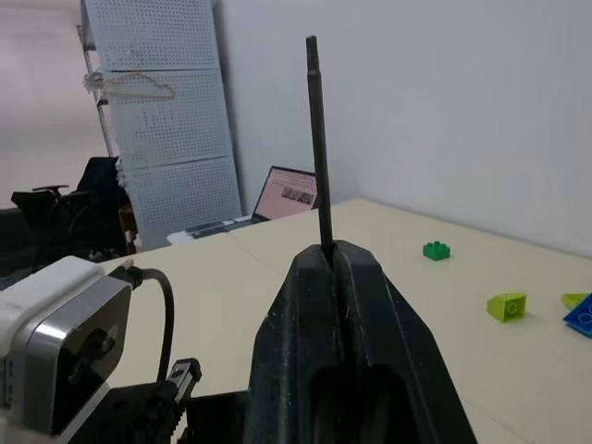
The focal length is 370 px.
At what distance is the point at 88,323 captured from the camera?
0.405 feet

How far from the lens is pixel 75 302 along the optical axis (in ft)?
0.414

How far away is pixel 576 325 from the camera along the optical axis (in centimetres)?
39.1

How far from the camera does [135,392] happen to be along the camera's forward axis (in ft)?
0.529

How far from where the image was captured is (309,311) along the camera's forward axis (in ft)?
0.221

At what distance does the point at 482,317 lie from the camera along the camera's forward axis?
43.7 centimetres

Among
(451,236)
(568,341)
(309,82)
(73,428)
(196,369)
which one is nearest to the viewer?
(309,82)

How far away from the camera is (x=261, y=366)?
6.1cm

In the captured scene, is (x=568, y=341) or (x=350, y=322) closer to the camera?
(x=350, y=322)

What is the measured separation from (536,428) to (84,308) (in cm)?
34.4

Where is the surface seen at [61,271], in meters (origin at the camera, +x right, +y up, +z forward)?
(-0.086, -0.018, 0.136)

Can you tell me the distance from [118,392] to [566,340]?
43.4 centimetres

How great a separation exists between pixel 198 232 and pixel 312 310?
4.399ft

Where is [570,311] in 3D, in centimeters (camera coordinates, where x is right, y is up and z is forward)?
(31.2, -9.7, 39.8)

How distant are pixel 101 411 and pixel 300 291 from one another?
0.419 feet

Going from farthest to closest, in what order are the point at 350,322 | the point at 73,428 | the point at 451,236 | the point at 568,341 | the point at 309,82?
the point at 451,236, the point at 568,341, the point at 73,428, the point at 309,82, the point at 350,322

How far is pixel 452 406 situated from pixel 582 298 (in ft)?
1.647

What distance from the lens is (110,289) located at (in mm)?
139

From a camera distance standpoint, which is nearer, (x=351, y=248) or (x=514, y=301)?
(x=351, y=248)

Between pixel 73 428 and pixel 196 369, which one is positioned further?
pixel 196 369

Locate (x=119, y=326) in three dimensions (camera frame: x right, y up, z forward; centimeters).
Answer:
(-7.0, -4.2, 14.9)

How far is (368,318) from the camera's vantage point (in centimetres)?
6.5
